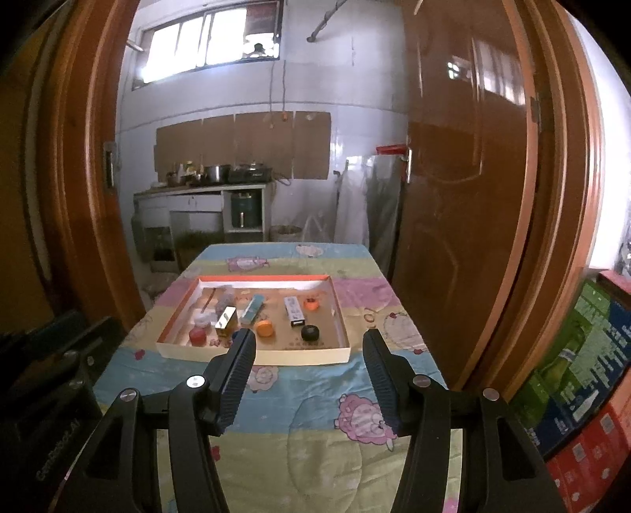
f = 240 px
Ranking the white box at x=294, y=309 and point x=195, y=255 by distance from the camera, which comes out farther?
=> point x=195, y=255
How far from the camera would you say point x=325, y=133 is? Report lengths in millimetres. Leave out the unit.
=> 2017
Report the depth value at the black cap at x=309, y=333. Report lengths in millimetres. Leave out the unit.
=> 390
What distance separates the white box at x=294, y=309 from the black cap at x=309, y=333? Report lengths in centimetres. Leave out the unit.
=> 6.6
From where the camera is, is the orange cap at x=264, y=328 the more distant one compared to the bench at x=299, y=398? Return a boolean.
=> true
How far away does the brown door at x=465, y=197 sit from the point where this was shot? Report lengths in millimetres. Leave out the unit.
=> 612
